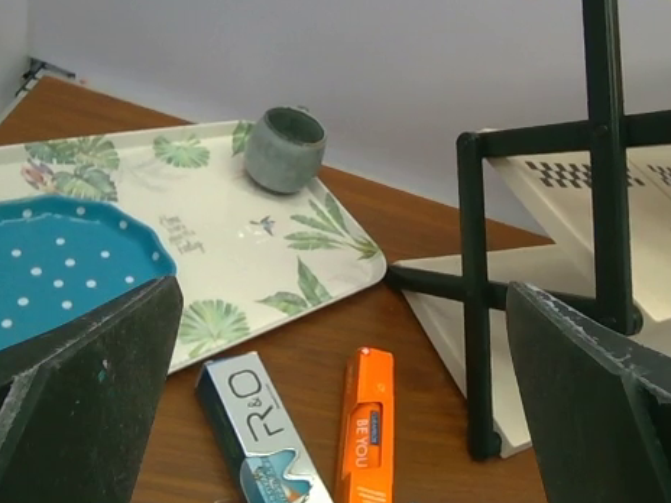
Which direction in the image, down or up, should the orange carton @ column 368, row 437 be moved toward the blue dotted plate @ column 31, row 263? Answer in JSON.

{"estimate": "up"}

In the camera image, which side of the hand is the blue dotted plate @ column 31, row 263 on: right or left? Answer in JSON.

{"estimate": "left"}

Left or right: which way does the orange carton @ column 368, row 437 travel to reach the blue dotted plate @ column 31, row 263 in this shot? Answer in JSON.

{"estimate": "left"}

